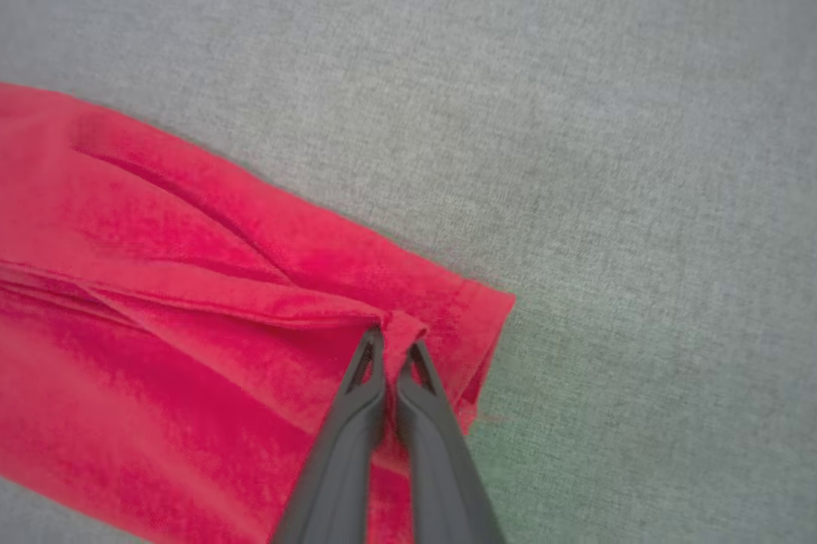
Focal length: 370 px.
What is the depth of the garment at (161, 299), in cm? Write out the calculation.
Real size ≈ 14.8 cm
Endpoints: (72, 507), (221, 159)
Size in the image = √((221 − 72)² + (507 − 159)²) = 379 px
Distance from the camera = focal length × real size / size in the image = 370 × 14.8 / 379 = 14.4 cm
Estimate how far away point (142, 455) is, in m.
0.136
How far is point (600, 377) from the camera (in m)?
0.134
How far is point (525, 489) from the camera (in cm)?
13.2
